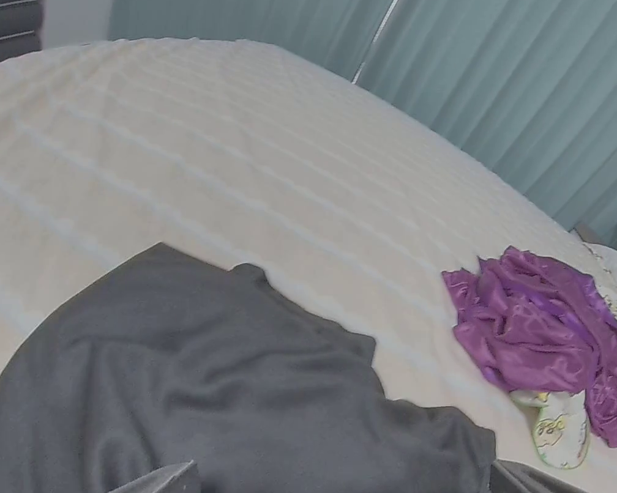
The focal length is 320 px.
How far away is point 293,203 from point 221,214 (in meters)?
0.091

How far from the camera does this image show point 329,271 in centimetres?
30.8

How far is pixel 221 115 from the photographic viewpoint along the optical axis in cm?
49.1

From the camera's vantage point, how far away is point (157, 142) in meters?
0.371

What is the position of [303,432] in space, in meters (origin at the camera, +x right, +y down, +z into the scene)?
(-0.005, 0.108, 0.166)

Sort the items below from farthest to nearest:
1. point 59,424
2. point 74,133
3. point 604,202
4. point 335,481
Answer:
1. point 604,202
2. point 74,133
3. point 335,481
4. point 59,424

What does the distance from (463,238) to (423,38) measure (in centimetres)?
121.8

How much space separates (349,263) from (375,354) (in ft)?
0.355

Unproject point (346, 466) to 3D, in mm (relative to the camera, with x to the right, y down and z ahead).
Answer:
(20, 128, 156)

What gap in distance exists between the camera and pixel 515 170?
1362mm

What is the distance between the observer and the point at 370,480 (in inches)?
6.05

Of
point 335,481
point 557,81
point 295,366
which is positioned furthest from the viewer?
point 557,81

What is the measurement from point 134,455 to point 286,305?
147mm

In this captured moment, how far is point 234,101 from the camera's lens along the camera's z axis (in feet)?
1.834

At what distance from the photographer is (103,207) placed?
0.266 m

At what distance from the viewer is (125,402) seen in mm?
145

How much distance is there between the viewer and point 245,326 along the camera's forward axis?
209 millimetres

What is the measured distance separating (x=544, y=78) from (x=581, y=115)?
0.794ft

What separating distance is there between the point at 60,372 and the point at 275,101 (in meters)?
0.615

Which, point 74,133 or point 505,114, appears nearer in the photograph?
point 74,133

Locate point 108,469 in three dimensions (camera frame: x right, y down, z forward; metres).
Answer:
(-0.102, 0.102, 0.117)

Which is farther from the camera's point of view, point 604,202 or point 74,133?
point 604,202
